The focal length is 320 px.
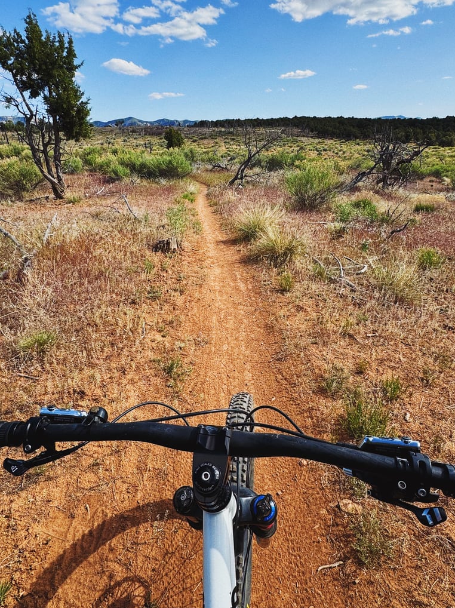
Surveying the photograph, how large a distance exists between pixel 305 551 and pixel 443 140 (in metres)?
59.4

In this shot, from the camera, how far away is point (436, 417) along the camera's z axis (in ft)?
12.0

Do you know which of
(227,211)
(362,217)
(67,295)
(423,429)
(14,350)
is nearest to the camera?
(423,429)

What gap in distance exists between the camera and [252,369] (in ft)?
14.8

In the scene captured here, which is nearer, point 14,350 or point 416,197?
point 14,350

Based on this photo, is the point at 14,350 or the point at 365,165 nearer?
the point at 14,350

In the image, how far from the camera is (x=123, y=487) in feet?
9.67

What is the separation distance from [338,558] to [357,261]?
20.6ft

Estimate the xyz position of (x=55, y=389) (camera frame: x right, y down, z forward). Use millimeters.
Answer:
(-2069, 1008, 3763)

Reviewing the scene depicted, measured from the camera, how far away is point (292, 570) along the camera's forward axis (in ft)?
8.24

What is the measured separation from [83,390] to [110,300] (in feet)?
7.14

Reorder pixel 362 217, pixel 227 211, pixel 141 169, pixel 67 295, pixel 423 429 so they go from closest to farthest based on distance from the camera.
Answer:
pixel 423 429 < pixel 67 295 < pixel 362 217 < pixel 227 211 < pixel 141 169

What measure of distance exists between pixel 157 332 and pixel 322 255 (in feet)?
15.4

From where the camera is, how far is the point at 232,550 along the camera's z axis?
1240 mm

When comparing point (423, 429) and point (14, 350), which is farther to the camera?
point (14, 350)

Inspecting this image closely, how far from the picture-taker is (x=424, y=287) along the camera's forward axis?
6418 millimetres

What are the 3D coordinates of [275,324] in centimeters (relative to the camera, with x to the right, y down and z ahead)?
(81, 31, 550)

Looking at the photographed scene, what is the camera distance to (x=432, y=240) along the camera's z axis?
8912mm

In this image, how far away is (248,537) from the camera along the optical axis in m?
1.94

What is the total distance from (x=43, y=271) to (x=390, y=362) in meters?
6.12

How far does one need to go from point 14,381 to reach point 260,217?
7401 mm

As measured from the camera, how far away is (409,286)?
20.1 ft

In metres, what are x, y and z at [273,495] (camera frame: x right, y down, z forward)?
(0.41, 1.71, 3.01)
